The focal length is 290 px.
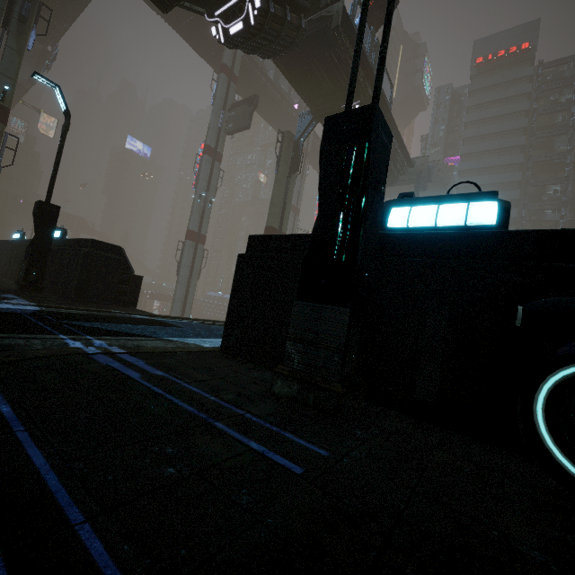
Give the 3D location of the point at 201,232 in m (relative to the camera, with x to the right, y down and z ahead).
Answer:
(-8.87, -5.71, 29.73)

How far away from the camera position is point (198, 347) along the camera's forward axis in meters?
4.66

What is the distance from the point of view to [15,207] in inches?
3076

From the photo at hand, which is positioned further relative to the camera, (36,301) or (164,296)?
(164,296)

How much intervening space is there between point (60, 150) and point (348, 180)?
11.0m

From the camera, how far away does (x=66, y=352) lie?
3037mm

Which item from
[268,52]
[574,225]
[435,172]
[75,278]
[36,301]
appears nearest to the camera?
[36,301]

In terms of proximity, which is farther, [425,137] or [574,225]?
[425,137]

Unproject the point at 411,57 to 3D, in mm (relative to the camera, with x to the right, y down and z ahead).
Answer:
(28430, -52447, 65688)

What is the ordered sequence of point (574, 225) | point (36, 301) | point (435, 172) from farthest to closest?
1. point (574, 225)
2. point (435, 172)
3. point (36, 301)

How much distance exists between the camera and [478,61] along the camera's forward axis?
51.2 m

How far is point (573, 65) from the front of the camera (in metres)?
46.2

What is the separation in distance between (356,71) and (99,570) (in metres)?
4.30

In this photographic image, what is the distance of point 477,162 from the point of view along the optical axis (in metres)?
49.0

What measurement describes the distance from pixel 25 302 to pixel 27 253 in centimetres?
410

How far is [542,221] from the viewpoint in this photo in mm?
45500

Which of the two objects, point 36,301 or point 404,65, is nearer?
point 36,301

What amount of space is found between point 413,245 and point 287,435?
246cm

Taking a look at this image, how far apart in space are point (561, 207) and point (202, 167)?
51224mm

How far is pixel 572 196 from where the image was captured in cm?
4325

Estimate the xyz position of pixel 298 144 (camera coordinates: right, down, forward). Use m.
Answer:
(0.91, -11.58, 23.23)

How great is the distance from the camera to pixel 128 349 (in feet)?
12.1

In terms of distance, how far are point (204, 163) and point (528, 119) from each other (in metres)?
54.8
